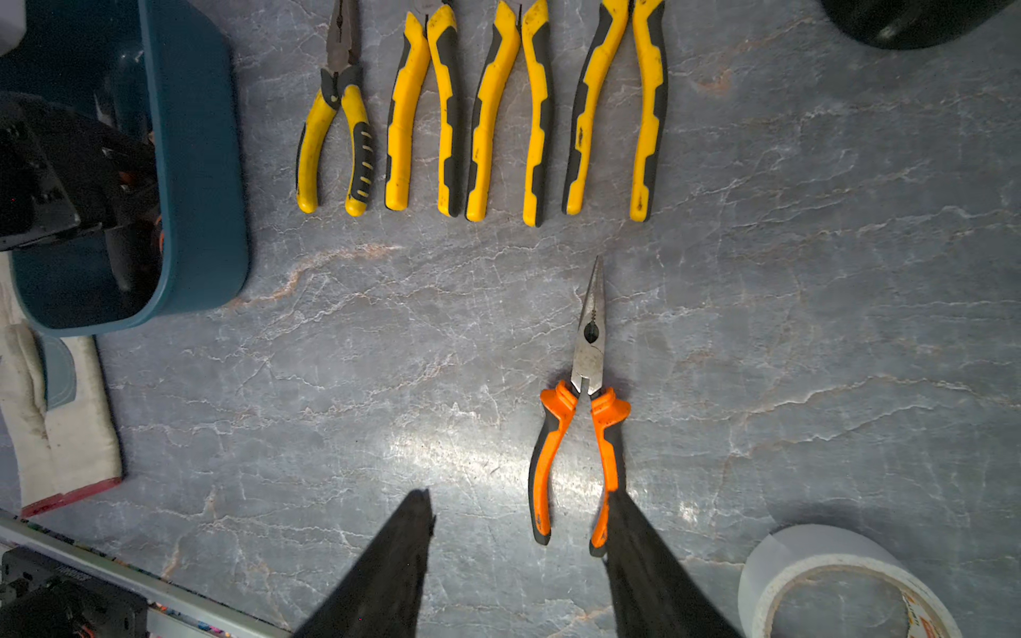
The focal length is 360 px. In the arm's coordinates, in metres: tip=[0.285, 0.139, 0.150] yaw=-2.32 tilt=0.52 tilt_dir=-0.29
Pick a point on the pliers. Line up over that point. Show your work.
Pliers: pixel (611, 410)
Where the gripper would land: (563, 402)
Error right in the picture ≈ 0.027 m
Error up in the picture ≈ -0.002 m
Picture right, in the arm's axes = (cos(yaw), sin(yaw)) = (cos(-2.32), sin(-2.32)) = (-0.681, -0.732)
Picture up, in the arm's axes = (-sin(yaw), cos(yaw)) = (0.732, -0.681)
Move = error right × picture right + error up × picture up = 0.027 × (-0.681, -0.732) + (-0.002) × (0.732, -0.681) = (-0.020, -0.018) m
Goal = tip + move = (0.285, 0.139) + (-0.020, -0.018) = (0.265, 0.121) m
Distance to move = √((-0.020)² + (-0.018)²) = 0.027 m
Lined up to begin with (within 0.02 m)? 0.027 ≥ 0.02, so no
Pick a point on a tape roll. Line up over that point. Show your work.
Tape roll: pixel (806, 550)
Where the gripper would land: (563, 402)
Error right in the picture ≈ 0.124 m
Error up in the picture ≈ -0.063 m
Picture right, in the arm's axes = (cos(yaw), sin(yaw)) = (cos(-2.32), sin(-2.32)) = (-0.681, -0.732)
Picture up, in the arm's axes = (-sin(yaw), cos(yaw)) = (0.732, -0.681)
Move = error right × picture right + error up × picture up = 0.124 × (-0.681, -0.732) + (-0.063) × (0.732, -0.681) = (-0.131, -0.048) m
Goal = tip + move = (0.285, 0.139) + (-0.131, -0.048) = (0.154, 0.091) m
Distance to move = √((-0.131)² + (-0.048)²) = 0.140 m
Lined up to begin with (within 0.02 m)? 0.140 ≥ 0.02, so no
